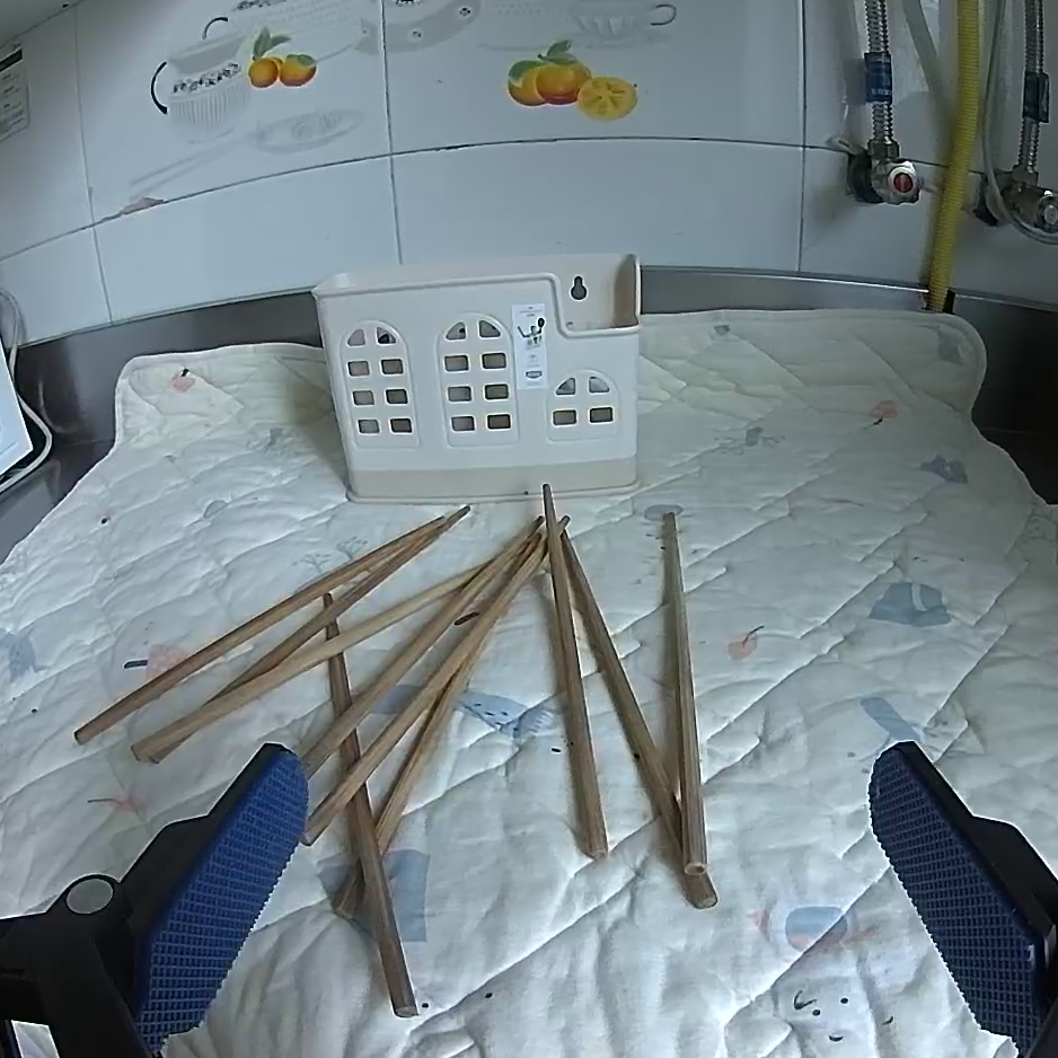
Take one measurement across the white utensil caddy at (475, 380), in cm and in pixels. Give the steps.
True size ≈ 18.6 cm
Edges: (330, 387), (635, 373)
Size in pixels = sqrt((635 - 330)^2 + (387 - 373)^2) = 305 px
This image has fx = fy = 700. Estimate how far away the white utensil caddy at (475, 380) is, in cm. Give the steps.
Distance = focal length * true size / size in pixels = 700 * 18.6 / 305 = 42.7 cm
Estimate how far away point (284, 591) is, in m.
0.36
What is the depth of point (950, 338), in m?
0.50
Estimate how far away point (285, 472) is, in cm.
48.8
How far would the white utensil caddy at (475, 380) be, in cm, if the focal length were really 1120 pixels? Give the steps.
Distance = focal length * true size / size in pixels = 1120 * 18.6 / 305 = 68.3 cm
